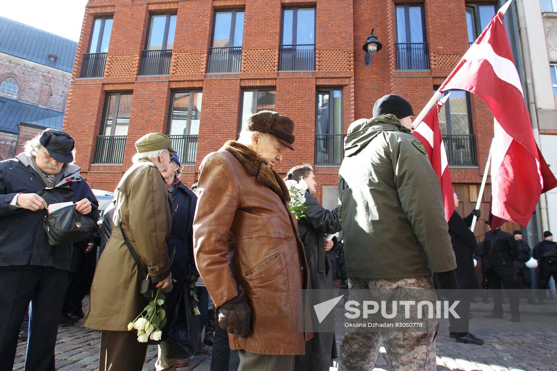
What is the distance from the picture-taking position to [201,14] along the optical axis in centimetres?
1277

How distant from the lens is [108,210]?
10.7ft

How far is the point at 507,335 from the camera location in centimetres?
510

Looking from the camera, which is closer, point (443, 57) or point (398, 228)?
point (398, 228)

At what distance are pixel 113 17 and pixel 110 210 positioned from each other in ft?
44.0

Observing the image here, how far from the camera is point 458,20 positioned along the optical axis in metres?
11.6

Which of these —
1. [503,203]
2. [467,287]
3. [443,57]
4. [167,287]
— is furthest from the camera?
[443,57]

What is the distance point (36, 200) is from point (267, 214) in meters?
1.92

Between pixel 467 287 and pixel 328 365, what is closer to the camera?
pixel 328 365

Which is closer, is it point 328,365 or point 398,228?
point 398,228

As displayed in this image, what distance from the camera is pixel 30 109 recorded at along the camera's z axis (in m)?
33.9

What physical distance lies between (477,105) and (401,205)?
10981 mm

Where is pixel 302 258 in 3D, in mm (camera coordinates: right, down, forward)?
(150, 446, 2006)

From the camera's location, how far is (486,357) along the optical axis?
155 inches

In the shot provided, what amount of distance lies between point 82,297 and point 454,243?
5.94m

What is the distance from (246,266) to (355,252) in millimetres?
920

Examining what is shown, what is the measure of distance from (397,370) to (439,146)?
4056 millimetres

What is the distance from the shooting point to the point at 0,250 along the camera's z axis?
248cm

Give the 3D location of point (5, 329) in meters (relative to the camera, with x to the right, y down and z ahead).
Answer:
(-2.04, 1.08, 2.45)

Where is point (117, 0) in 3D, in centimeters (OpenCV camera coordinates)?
(-655, -753, 1335)

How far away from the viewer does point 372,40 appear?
10.8 metres

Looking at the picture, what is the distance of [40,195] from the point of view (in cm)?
272

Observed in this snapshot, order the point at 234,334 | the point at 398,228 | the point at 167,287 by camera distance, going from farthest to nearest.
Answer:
1. the point at 167,287
2. the point at 398,228
3. the point at 234,334
